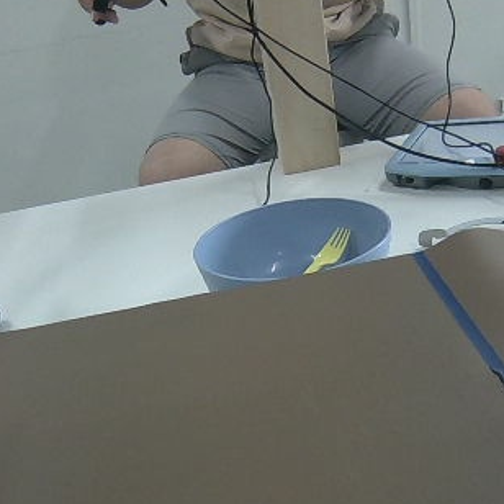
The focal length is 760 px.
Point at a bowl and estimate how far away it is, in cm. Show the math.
Position in the image: (269, 241)
Opposite edges: (193, 257), (388, 220)
Span in pixels = sqrt((388 - 193)^2 + (257 - 220)^2) = 198 px
Real span: about 19.5 cm
Distance = focal length * real span / span in pixels = 760 * 19.5 / 198 = 74.8 cm
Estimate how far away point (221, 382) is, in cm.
53.0
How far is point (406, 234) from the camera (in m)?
0.929
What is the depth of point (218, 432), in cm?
48.0
